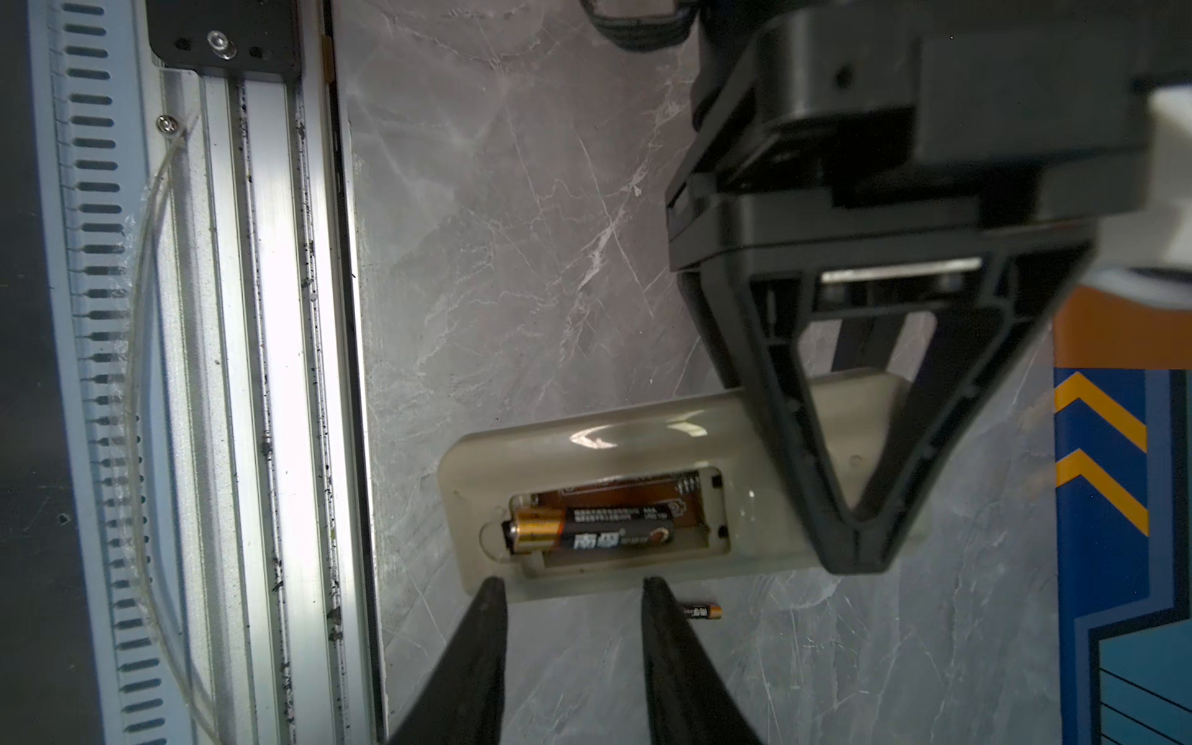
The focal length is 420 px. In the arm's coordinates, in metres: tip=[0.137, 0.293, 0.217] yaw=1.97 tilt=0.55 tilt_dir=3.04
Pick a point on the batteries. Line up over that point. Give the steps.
Batteries: pixel (593, 532)
Going straight down, the gripper lands at: (554, 557)
Error right in the image ≈ 0.008 m
Error up in the image ≈ 0.007 m
Image right, in the arm's axes = (cos(yaw), sin(yaw)) = (cos(1.97), sin(1.97)) = (-0.389, 0.921)
Image up, in the arm's axes = (-sin(yaw), cos(yaw)) = (-0.921, -0.389)
Move = error right × image right + error up × image up = 0.008 × (-0.389, 0.921) + 0.007 × (-0.921, -0.389) = (-0.010, 0.005) m
Goal = tip + move = (0.137, 0.293) + (-0.010, 0.005) = (0.127, 0.298) m
Distance to move = √((-0.010)² + 0.005²) = 0.011 m
Lined up to begin with (within 0.02 m)? 0.011 < 0.02, so yes
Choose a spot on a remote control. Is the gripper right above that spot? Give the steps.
Remote control: pixel (613, 438)
Going straight down, the gripper lands at: (554, 557)
Error right in the image ≈ 0.013 m
Error up in the image ≈ 0.031 m
Image right, in the arm's axes = (cos(yaw), sin(yaw)) = (cos(1.97), sin(1.97)) = (-0.389, 0.921)
Image up, in the arm's axes = (-sin(yaw), cos(yaw)) = (-0.921, -0.389)
Move = error right × image right + error up × image up = 0.013 × (-0.389, 0.921) + 0.031 × (-0.921, -0.389) = (-0.034, 0.000) m
Goal = tip + move = (0.137, 0.293) + (-0.034, 0.000) = (0.103, 0.293) m
Distance to move = √((-0.034)² + 0.000²) = 0.034 m
Lined up (within 0.02 m)? 0.034 ≥ 0.02, so no
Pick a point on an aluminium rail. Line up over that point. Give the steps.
Aluminium rail: pixel (270, 323)
Going straight down, the gripper lands at: (554, 557)
Error right in the image ≈ -0.131 m
Error up in the image ≈ 0.073 m
Image right, in the arm's axes = (cos(yaw), sin(yaw)) = (cos(1.97), sin(1.97)) = (-0.389, 0.921)
Image up, in the arm's axes = (-sin(yaw), cos(yaw)) = (-0.921, -0.389)
Move = error right × image right + error up × image up = -0.131 × (-0.389, 0.921) + 0.073 × (-0.921, -0.389) = (-0.016, -0.149) m
Goal = tip + move = (0.137, 0.293) + (-0.016, -0.149) = (0.121, 0.144) m
Distance to move = √((-0.016)² + (-0.149)²) = 0.150 m
Lined up to begin with (within 0.02 m)? 0.150 ≥ 0.02, so no
